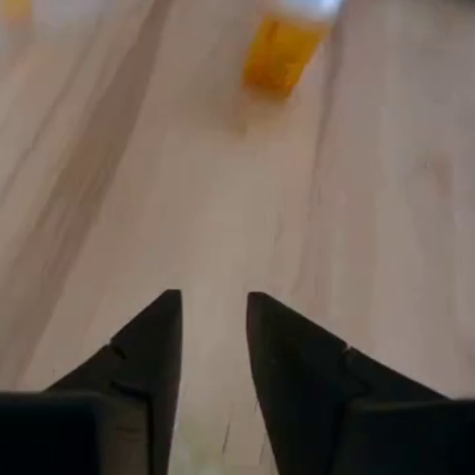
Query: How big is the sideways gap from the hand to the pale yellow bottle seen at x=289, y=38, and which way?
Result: Right by 5.1 centimeters.
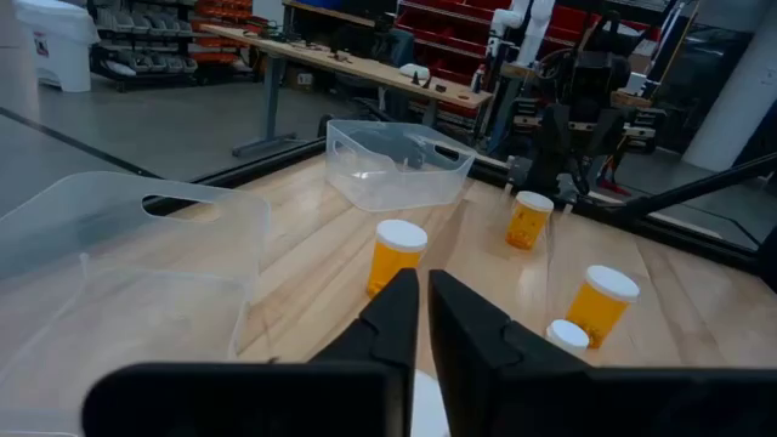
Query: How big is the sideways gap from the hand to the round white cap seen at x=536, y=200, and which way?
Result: Right by 17.1 centimeters.
